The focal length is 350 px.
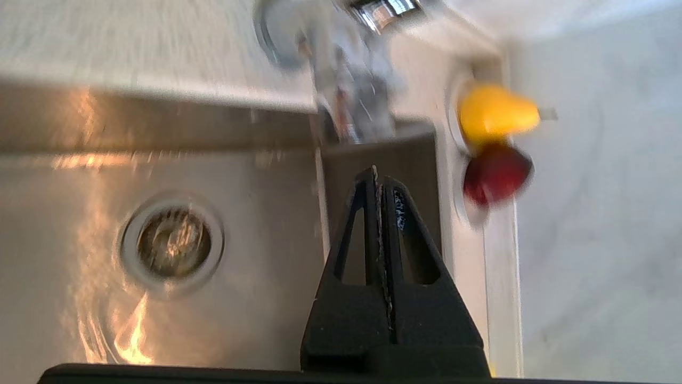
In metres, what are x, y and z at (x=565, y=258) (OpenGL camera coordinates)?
(0.314, -0.086, -0.480)

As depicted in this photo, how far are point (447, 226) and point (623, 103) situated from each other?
0.26 m

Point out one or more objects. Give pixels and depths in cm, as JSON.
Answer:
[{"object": "basin", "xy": [80, 213], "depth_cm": 33.1}]

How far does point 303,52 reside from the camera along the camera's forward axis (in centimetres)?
24.0

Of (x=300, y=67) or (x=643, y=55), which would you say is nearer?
(x=300, y=67)

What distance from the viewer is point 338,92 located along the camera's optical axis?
0.727 ft

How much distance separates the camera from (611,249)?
445 mm

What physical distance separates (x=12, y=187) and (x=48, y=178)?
0.03 metres

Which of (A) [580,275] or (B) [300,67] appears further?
(A) [580,275]

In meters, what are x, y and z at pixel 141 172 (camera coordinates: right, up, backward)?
(-0.218, 0.027, -0.375)

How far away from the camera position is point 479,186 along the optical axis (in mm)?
444

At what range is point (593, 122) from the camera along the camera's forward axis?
444 mm

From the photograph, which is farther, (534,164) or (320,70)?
(534,164)

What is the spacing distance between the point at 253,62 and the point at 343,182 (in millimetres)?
325

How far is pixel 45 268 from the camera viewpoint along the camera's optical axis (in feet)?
1.01

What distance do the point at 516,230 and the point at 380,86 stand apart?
400 millimetres

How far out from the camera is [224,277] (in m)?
0.44

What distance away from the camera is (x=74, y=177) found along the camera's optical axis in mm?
329
